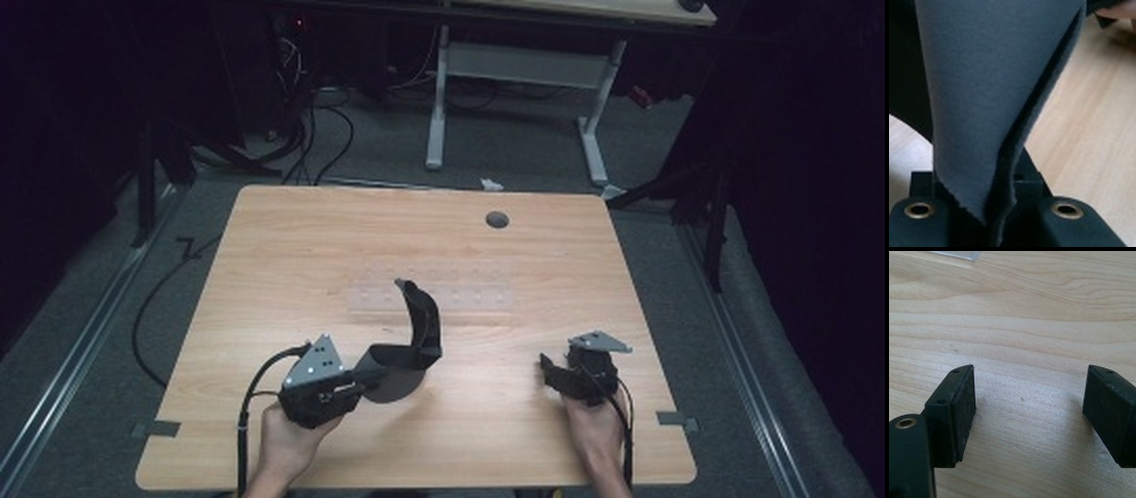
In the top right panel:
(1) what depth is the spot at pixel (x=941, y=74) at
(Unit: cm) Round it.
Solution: 8 cm.
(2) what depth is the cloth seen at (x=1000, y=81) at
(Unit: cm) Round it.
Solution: 8 cm.
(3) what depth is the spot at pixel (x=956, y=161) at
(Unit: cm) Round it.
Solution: 8 cm.
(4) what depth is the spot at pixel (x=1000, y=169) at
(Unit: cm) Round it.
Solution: 8 cm.
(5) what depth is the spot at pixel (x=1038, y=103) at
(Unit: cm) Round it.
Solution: 8 cm.
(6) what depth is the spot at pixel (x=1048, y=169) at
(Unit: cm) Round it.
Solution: 28 cm.
